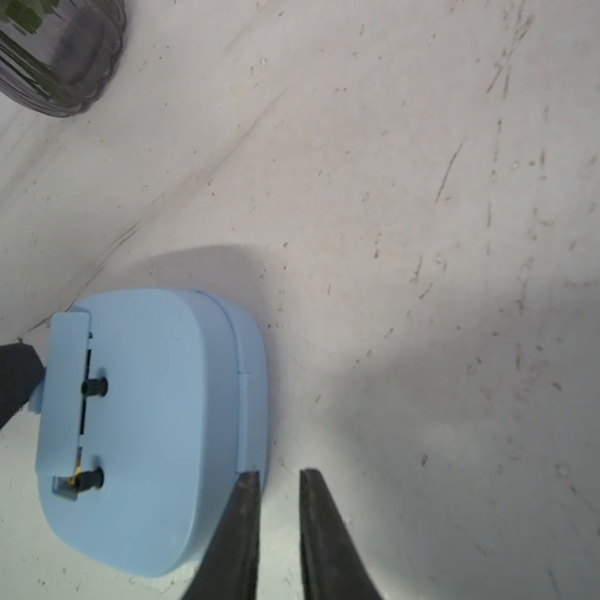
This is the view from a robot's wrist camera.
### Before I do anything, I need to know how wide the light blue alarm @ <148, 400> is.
Approximately 8.7cm.

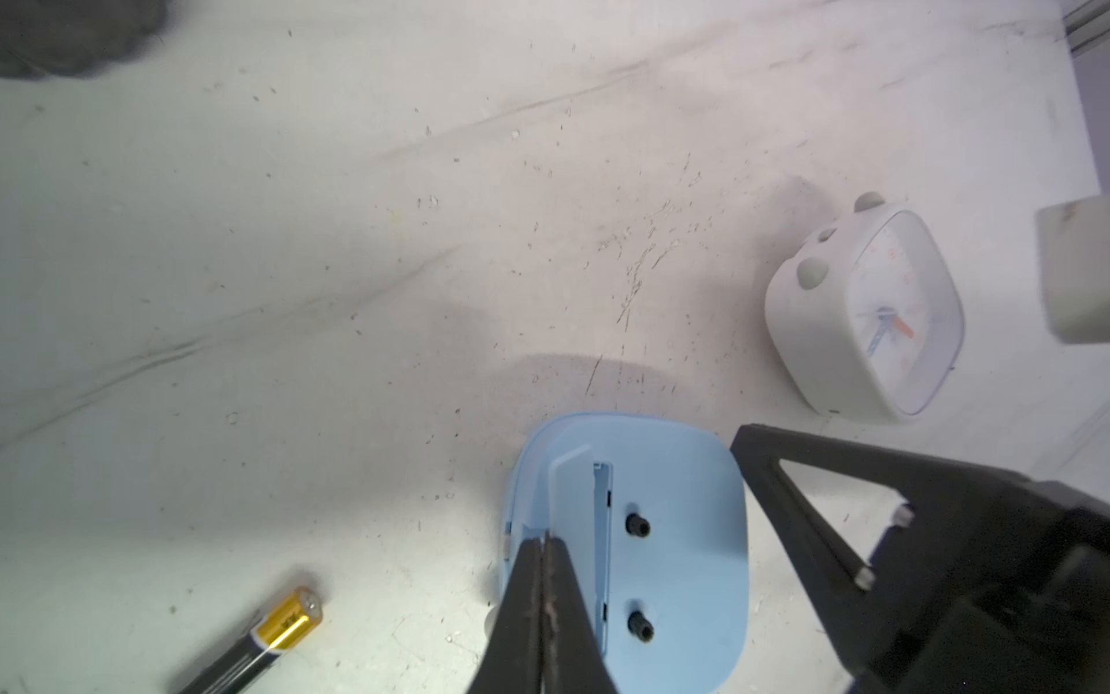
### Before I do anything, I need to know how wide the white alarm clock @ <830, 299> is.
Approximately 9.7cm.

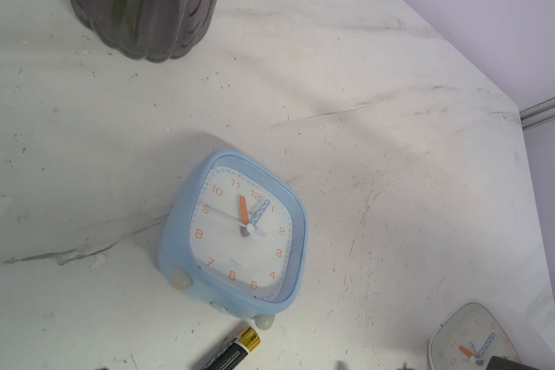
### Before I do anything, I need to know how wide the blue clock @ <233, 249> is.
Approximately 9.2cm.

